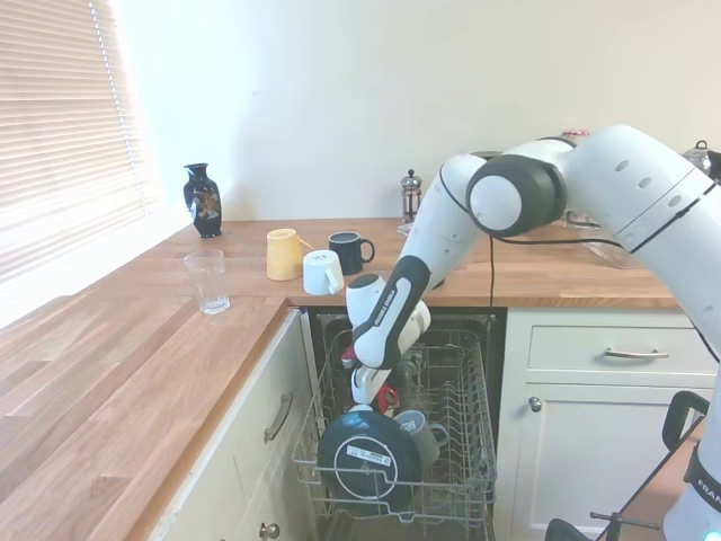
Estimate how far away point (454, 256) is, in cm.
72.0
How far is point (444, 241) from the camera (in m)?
0.70
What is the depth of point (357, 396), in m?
0.95
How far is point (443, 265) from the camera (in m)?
0.72
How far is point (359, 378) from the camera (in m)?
0.93
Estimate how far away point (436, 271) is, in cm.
72.3
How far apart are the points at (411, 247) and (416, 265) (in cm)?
3.4
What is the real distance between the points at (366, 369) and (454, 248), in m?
0.36
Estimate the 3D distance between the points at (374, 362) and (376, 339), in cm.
4.7
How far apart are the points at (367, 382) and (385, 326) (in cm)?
21.0
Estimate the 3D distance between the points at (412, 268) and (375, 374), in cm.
34.8
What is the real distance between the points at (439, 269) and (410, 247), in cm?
6.0
